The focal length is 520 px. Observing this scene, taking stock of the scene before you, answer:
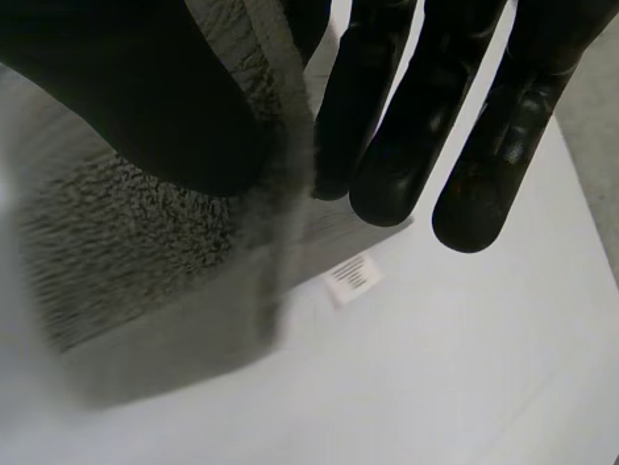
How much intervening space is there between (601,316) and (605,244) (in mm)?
100

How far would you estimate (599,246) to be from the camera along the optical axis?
652mm

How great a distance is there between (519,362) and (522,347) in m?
0.017

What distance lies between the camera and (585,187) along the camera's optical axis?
65.6cm

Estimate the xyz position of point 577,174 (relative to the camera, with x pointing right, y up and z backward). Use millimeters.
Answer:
(341, 74, -659)

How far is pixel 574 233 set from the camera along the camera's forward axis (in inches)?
24.57

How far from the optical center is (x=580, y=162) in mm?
655

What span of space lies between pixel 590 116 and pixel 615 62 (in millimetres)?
66

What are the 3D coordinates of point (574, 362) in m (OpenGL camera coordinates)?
(0.286, -0.141, -0.556)

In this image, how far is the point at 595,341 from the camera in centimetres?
59.1

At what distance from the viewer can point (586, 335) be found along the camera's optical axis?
1.914 ft

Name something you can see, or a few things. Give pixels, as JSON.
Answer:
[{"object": "small white label", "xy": [353, 279]}]

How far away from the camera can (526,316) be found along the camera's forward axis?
1.714 feet

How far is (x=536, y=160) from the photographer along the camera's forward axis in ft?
1.997

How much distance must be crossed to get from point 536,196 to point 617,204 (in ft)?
0.429
